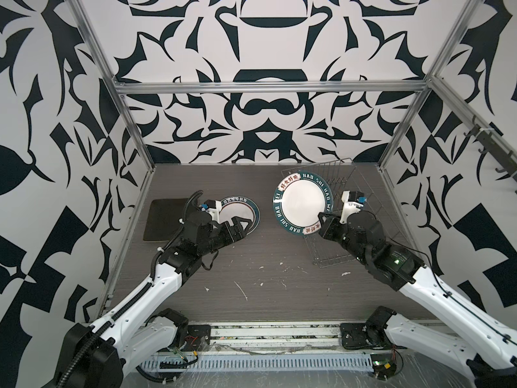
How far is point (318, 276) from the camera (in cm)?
88.1
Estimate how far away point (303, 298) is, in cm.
84.0
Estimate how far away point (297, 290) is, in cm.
85.6
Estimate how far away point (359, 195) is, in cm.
63.4
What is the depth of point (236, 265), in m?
0.910
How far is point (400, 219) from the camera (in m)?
1.080
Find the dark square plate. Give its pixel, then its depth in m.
(156, 208), 1.049 m
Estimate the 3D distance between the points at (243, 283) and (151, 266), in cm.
41.2
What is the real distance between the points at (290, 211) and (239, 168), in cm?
55.6
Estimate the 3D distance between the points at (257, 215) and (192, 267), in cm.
48.4
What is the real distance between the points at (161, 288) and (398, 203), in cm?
109.7
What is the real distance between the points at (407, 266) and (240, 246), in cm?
59.3
